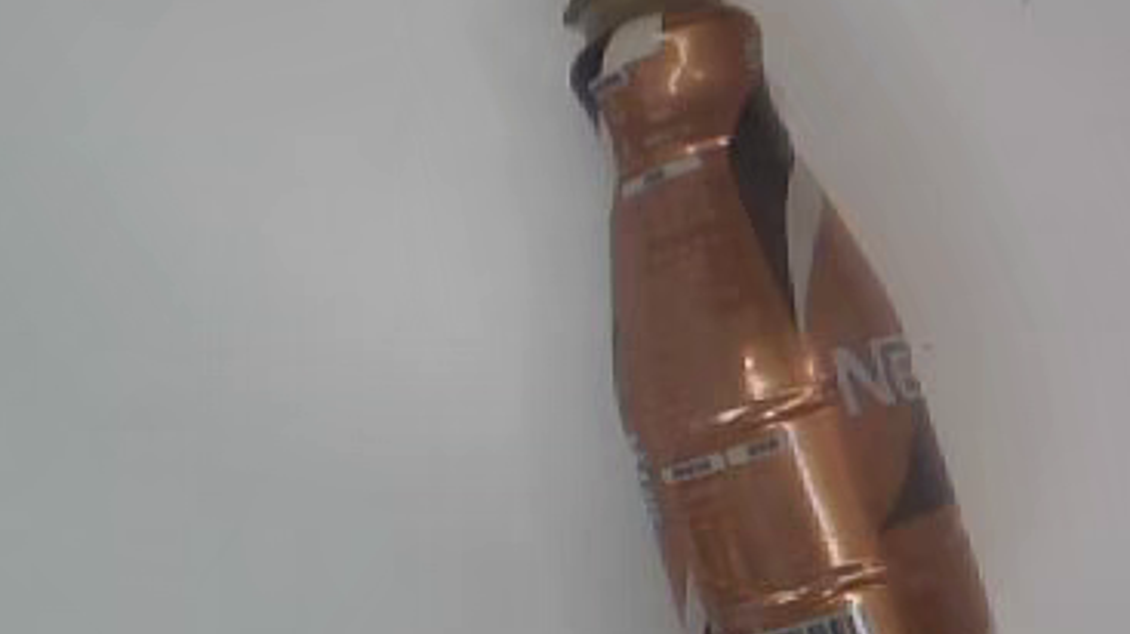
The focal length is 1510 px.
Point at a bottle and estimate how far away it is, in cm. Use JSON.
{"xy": [792, 472], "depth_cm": 26.3}
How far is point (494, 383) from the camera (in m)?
0.313
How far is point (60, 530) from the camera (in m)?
0.305
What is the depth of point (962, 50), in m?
0.324
